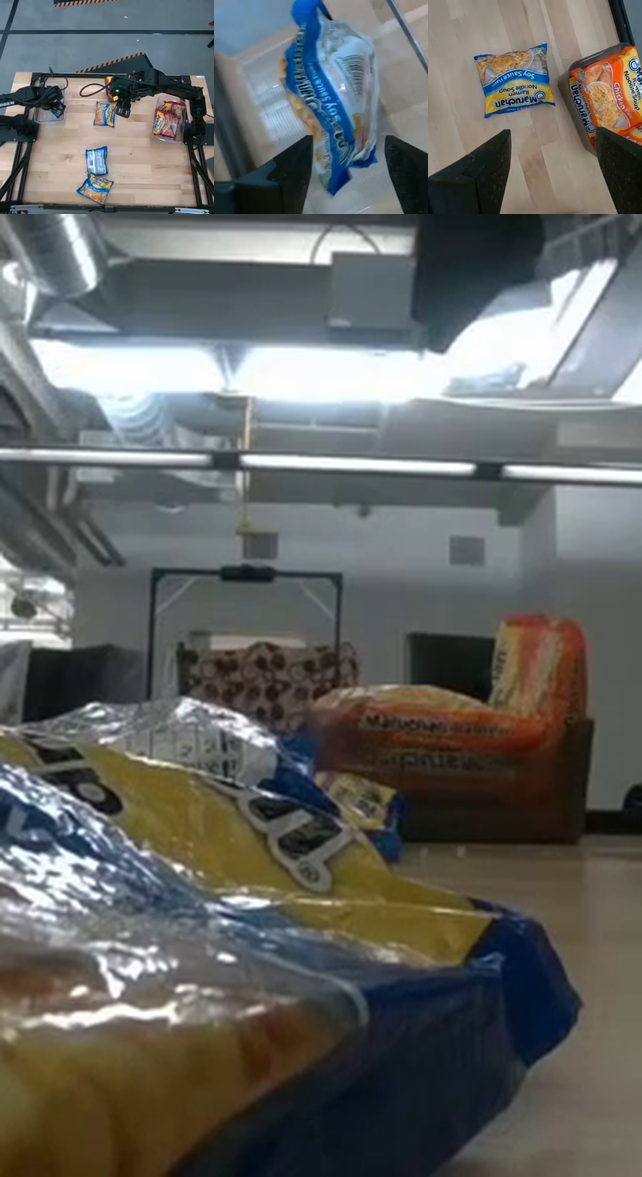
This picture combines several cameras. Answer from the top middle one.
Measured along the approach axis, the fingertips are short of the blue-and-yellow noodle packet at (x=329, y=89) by 8 mm.
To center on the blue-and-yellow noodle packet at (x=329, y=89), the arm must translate left.
